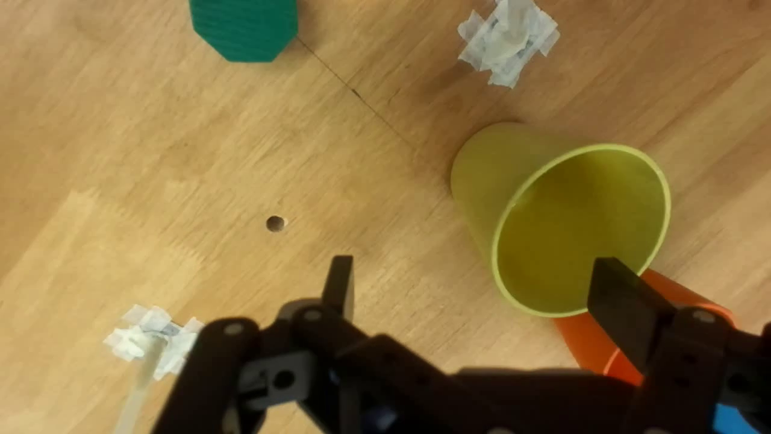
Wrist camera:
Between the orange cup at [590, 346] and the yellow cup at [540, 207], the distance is 7.6 cm.
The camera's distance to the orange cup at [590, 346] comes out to 22.7 cm.
